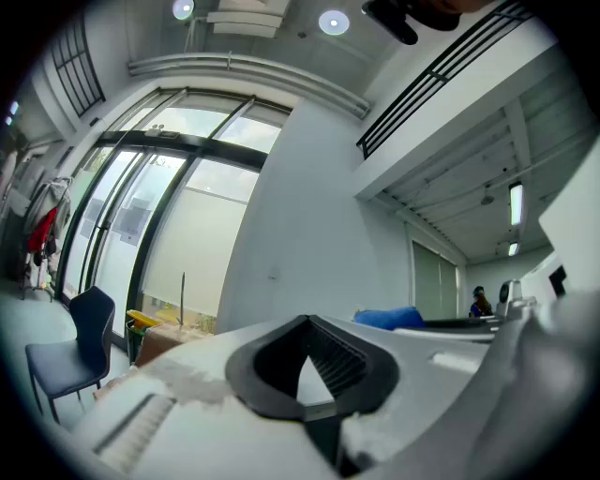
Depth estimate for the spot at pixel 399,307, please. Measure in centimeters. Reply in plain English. The range from the camera to the spot at pixel 399,307 is 152.4 centimeters.
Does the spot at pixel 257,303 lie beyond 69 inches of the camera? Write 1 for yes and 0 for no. 0
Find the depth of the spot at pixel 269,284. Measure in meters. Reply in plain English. The spot at pixel 269,284 appears at a camera distance of 1.073 meters.
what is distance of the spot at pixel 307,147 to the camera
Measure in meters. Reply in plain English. The z-distance from the camera to the spot at pixel 307,147 is 1.586 meters.
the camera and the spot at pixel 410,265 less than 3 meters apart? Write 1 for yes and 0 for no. 1
